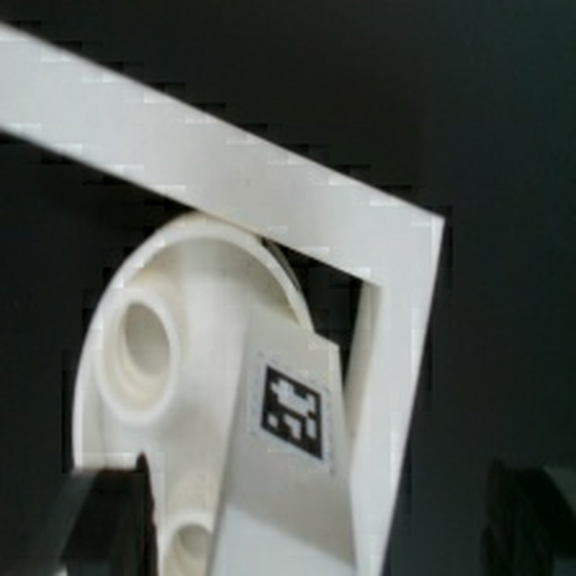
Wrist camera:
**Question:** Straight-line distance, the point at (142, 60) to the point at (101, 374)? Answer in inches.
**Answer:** 3.0

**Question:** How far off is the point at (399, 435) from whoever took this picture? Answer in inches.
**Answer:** 6.7

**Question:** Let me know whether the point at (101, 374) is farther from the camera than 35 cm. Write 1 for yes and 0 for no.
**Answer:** 0

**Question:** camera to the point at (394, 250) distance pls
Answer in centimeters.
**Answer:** 16.1

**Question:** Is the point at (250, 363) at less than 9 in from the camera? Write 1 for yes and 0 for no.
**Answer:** 1

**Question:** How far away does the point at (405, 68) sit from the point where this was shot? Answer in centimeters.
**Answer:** 18.3

